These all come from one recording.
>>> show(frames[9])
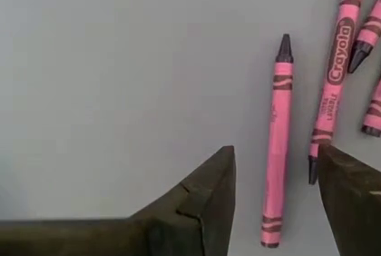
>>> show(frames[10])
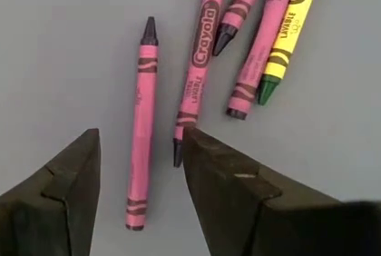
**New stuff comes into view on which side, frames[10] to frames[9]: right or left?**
Left.

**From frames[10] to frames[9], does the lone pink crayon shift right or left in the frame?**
Right.

